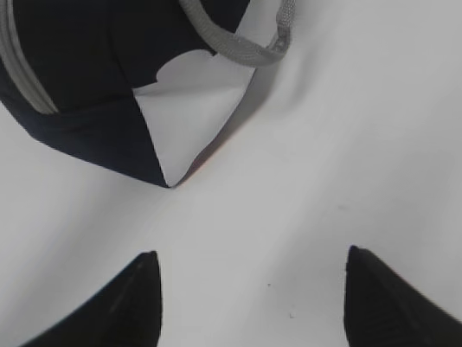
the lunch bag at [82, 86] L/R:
Left
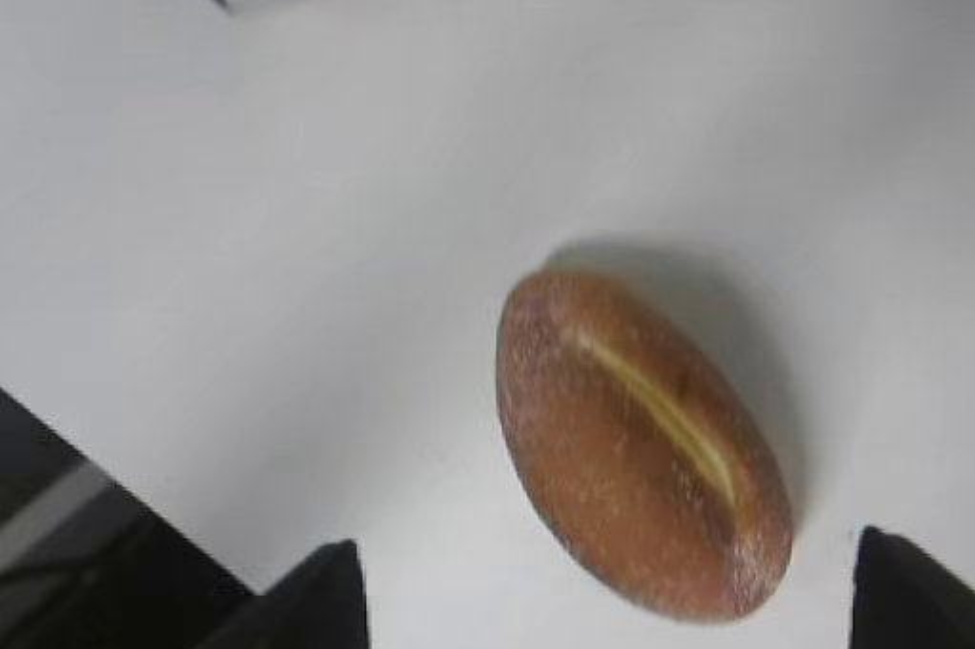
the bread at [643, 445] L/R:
Right
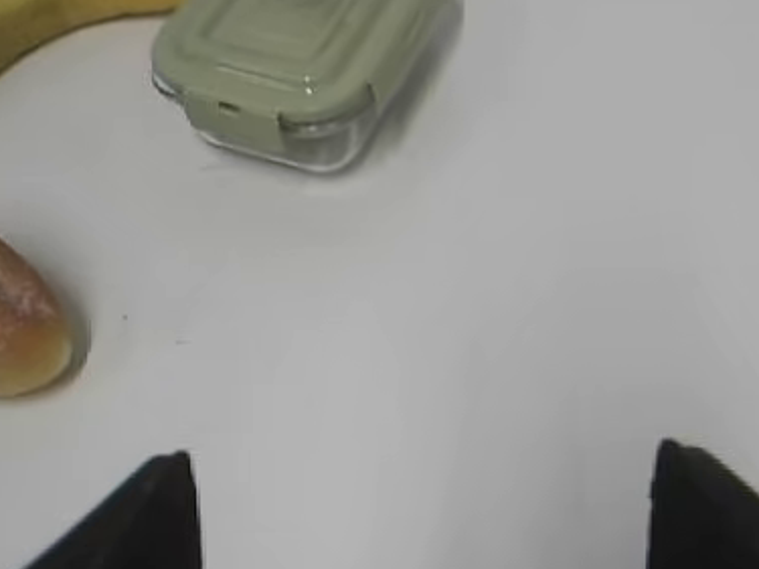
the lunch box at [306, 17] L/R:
Left
